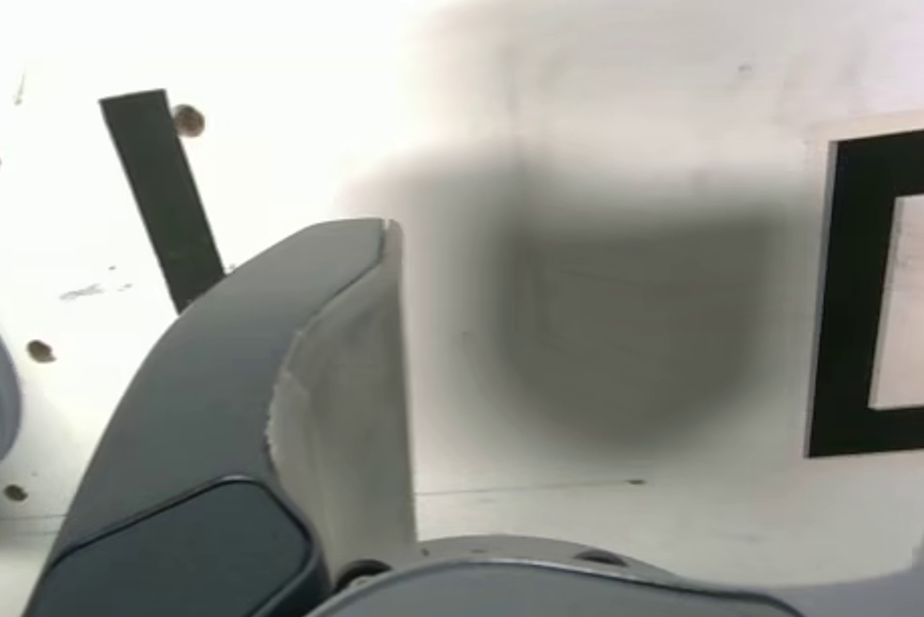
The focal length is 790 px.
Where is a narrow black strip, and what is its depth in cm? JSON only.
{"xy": [141, 123], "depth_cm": 21.7}
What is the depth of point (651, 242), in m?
0.219
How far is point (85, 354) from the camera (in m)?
0.258
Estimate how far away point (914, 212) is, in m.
0.207
